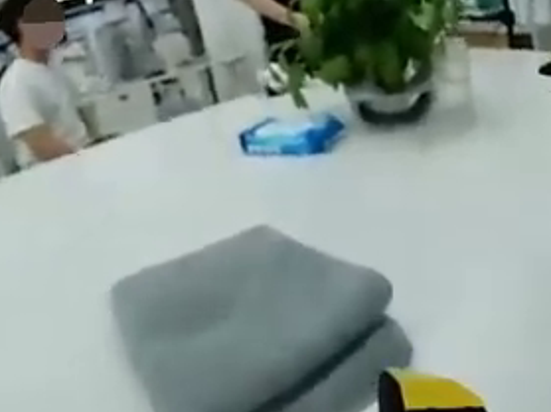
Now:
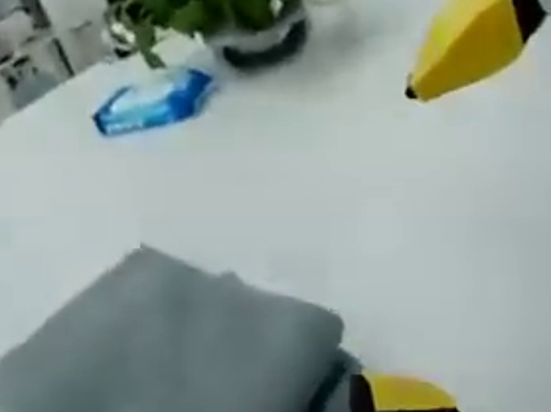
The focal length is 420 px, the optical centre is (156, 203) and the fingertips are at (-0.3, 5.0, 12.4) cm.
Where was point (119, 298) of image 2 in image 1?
[236, 253]
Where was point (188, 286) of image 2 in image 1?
[289, 252]
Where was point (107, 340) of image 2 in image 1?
[220, 276]
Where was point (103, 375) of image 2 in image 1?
[213, 292]
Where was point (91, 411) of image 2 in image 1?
[198, 312]
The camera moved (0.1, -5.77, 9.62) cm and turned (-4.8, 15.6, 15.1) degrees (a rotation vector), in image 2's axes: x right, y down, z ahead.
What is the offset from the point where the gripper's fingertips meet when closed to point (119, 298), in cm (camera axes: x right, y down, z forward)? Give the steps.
In image 1: (236, 253)
Lens distortion: small
Corrected for the turn = (236, 253) rotated by (4.8, -15.6, -15.1) degrees = (127, 210)
Shift in y = 210 - 298 = -88 px
Pixels from centre = 210 - 203 = 7 px
Depth = (focal length × move down - pixels from centre × move ahead) / shift = (420 × (-5.77) - 7 × 9.62) / (-88) = (-2423.4 - 67.34) / (-88) = -2490.74 / (-88) = 28.3 cm
Right of the camera ≈ -2.5 cm
Down from the camera ≈ 6.6 cm
From the fingertips = (right, down, depth) - fingertips = (-2.5, 6.6, 28.3) - (-0.3, 5.0, 12.4) = (-2.2, 1.6, 15.9) cm
Would closing now pinch that exact spot? no
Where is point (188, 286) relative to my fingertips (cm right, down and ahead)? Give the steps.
In image 1: (289, 252)
Lens distortion: small
Corrected for the turn = (289, 252) rotated by (4.8, -15.6, -15.1) degrees = (175, 195)
Shift in y = 195 - 286 = -91 px
Pixels from centre = 195 - 203 = -8 px
Depth = (focal length × move down - pixels from centre × move ahead) / shift = (420 × (-5.77) - (-8) × 9.62) / (-91) = (-2423.4 - (-76.96)) / (-91) = -2346.44 / (-91) = 25.8 cm
Right of the camera = (x - centre x) × depth / focal length = (188 - 156) × 25.8 / 420 = 2.0 cm
Down from the camera = (y - centre y) × depth / focal length = (286 - 203) × 25.8 / 420 = 5.1 cm
From the fingertips = (right, down, depth) - fingertips = (2.0, 5.1, 25.8) - (-0.3, 5.0, 12.4) = (2.3, 0.1, 13.4) cm
Would closing now pinch that exact spot? no
